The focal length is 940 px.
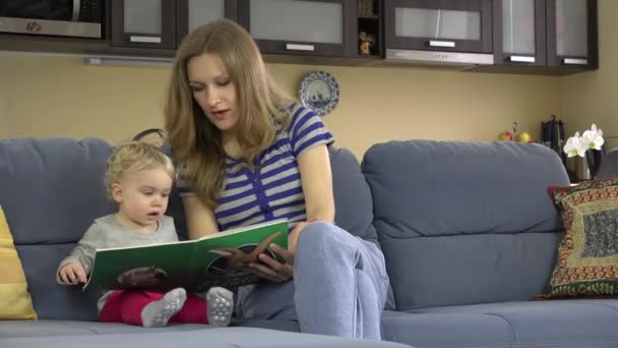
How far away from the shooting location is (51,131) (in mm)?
4824

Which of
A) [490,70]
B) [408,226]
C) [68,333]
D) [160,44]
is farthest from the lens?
[490,70]

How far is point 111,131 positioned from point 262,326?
306 centimetres

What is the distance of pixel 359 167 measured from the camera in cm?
284

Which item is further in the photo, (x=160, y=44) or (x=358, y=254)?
(x=160, y=44)

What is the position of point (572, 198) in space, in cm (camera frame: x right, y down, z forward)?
(82, 8, 294)

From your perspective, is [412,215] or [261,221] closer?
[261,221]

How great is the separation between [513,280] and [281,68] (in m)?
2.68

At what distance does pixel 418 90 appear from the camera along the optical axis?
5648 millimetres

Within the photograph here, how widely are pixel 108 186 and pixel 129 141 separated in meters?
0.14

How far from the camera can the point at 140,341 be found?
4.74ft

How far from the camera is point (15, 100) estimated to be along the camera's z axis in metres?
4.76

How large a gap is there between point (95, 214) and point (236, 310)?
44 centimetres

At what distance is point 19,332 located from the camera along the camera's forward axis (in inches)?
75.6

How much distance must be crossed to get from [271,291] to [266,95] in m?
0.51

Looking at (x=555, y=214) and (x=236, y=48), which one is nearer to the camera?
(x=236, y=48)

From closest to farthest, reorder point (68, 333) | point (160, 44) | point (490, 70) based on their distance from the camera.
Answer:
point (68, 333) → point (160, 44) → point (490, 70)

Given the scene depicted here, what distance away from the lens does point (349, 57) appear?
16.7 feet

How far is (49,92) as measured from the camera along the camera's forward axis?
15.8 ft

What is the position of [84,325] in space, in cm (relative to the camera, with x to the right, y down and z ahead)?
(-50, 34, 211)

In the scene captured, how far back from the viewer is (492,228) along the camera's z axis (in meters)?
2.95

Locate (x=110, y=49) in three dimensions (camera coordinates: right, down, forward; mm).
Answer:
(-998, -625, 4738)

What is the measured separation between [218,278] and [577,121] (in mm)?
4215
